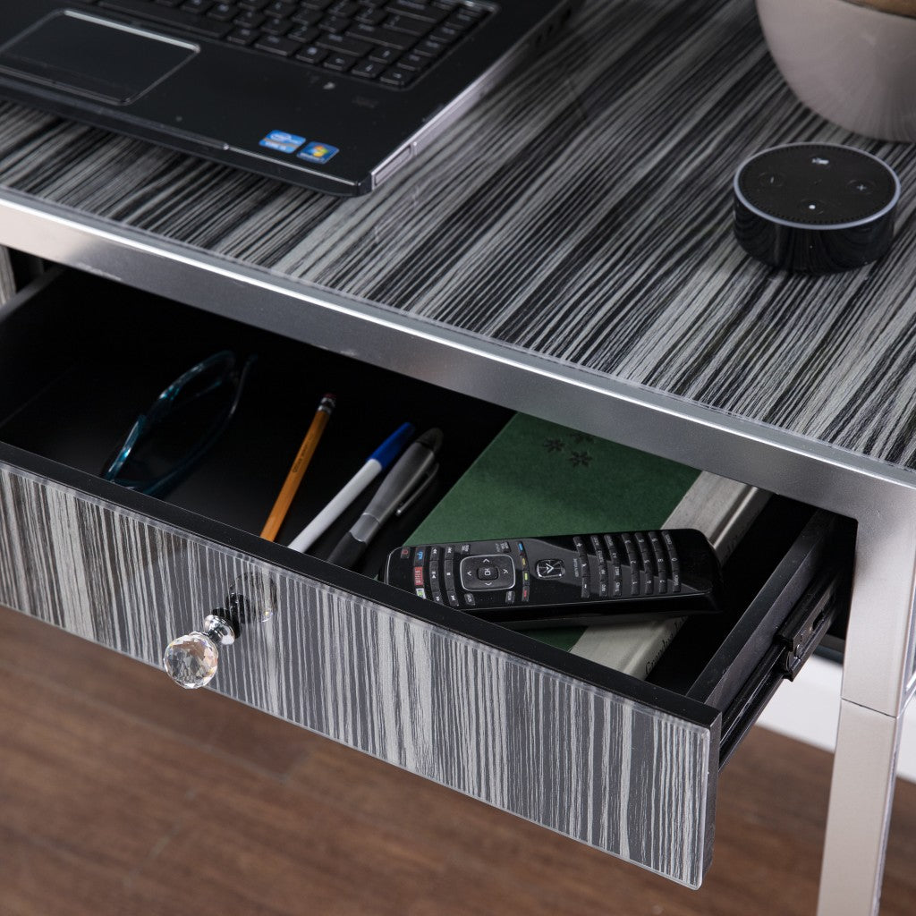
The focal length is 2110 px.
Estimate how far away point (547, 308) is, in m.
1.070
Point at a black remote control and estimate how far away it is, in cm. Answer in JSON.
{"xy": [566, 578], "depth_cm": 106.7}
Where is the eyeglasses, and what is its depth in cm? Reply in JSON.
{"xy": [179, 425], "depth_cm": 124.5}
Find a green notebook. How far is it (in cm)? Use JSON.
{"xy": [556, 494], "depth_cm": 116.7}
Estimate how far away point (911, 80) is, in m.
1.131
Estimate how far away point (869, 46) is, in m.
1.125
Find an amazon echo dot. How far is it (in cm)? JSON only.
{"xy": [814, 207], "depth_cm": 106.8}
